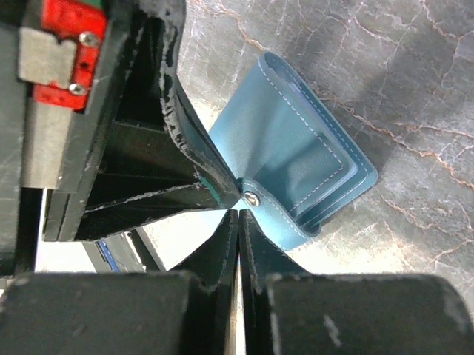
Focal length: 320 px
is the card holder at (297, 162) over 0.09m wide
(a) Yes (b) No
b
